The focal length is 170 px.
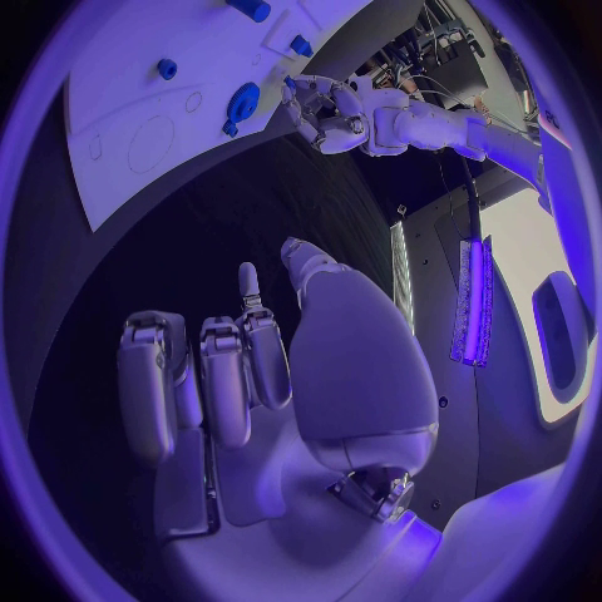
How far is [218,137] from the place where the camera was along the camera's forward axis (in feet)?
0.726

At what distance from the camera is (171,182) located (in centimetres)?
18.6

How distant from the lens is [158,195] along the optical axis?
0.173 m

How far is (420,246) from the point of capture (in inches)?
87.49

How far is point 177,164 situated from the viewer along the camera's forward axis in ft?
0.607

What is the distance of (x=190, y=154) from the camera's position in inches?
7.63
